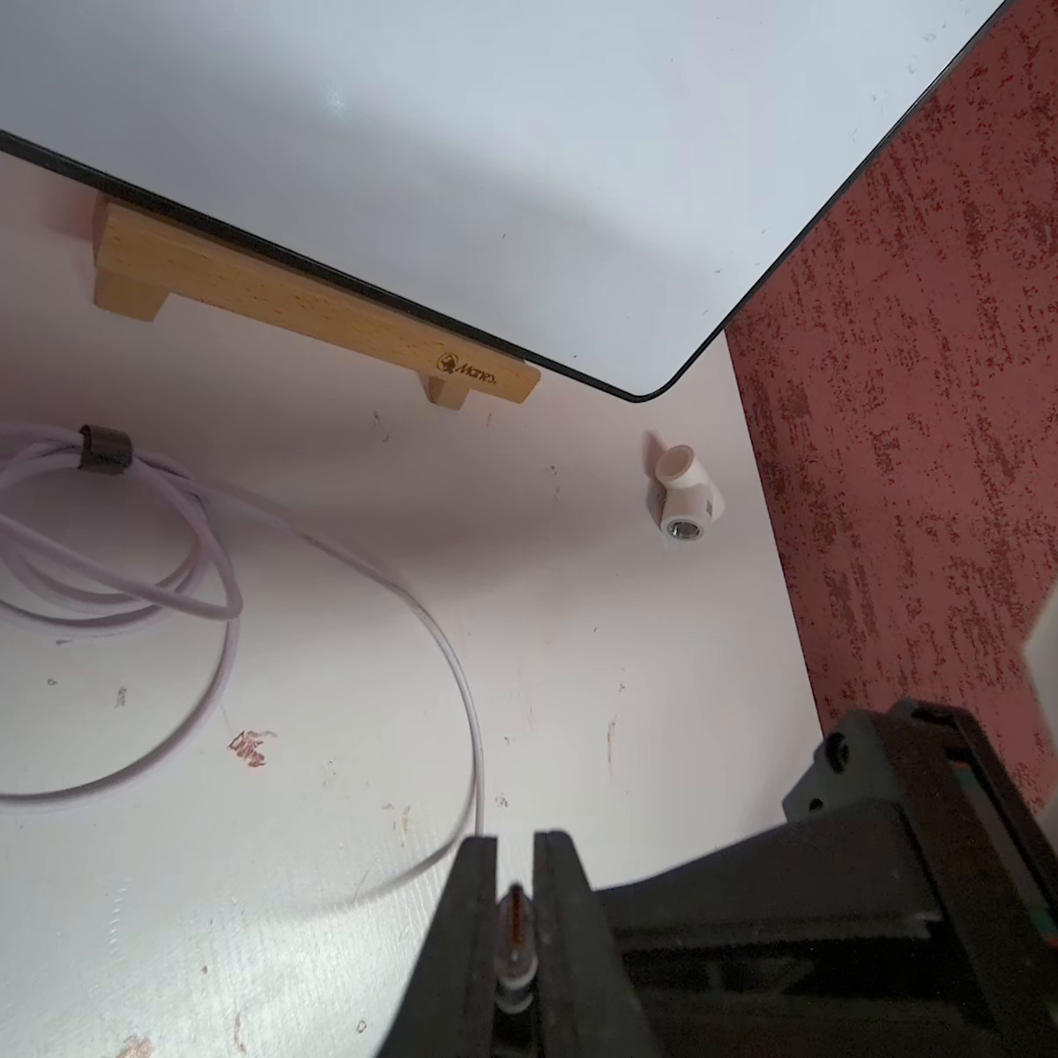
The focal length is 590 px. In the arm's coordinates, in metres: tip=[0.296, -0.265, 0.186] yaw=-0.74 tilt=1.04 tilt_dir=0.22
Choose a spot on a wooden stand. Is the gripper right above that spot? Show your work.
Wooden stand: pixel (154, 258)
Spot straight below the gripper: (172, 789)
Gap right in the image: about -0.047 m
Gap up in the image: about 0.156 m
Image right, in the arm's axes = (cos(yaw), sin(yaw)) = (cos(-0.74), sin(-0.74)) = (0.738, -0.674)
Image up, in the arm's axes = (-sin(yaw), cos(yaw)) = (0.674, 0.738)
Move = gap right * image right + gap up * image up = -0.047 * (0.738, -0.674) + 0.156 * (0.674, 0.738) = (0.070, 0.147) m
Target = tip + move = (0.296, -0.265) + (0.070, 0.147) = (0.366, -0.118) m
Distance to move = sqrt(0.070^2 + 0.147^2) = 0.163 m
Lined up (within 0.02 m)? 0.163 >= 0.02, so no
